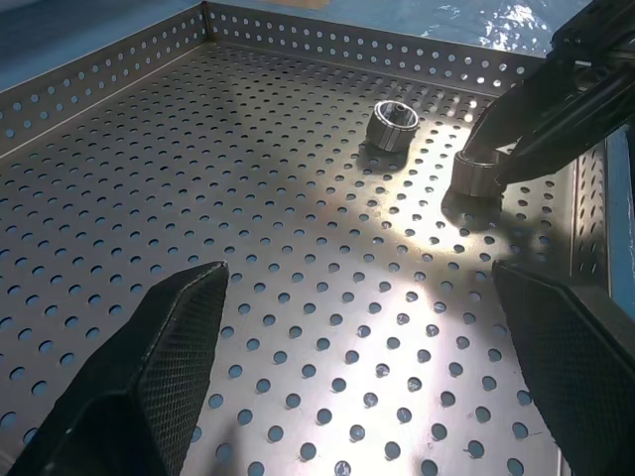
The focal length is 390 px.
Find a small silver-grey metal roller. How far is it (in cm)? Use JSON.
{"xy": [393, 124], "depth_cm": 26.6}
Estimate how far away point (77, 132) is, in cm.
29.9
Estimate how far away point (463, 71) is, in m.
0.335
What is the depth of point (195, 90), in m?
0.343
